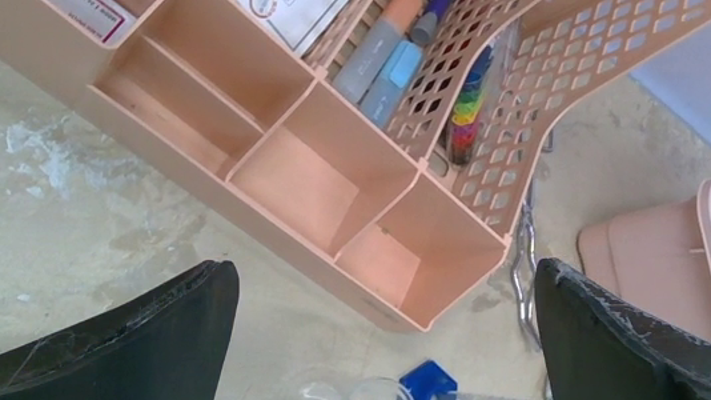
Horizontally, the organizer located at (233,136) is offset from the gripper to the left.
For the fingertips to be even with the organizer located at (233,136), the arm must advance 15.2 cm.
